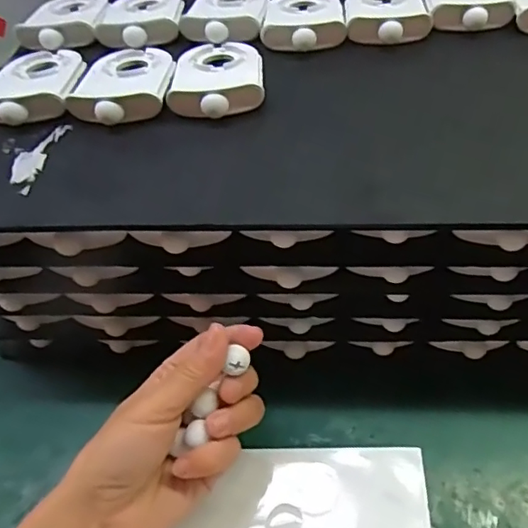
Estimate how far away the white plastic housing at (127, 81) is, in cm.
37.0
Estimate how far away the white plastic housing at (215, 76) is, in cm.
36.9
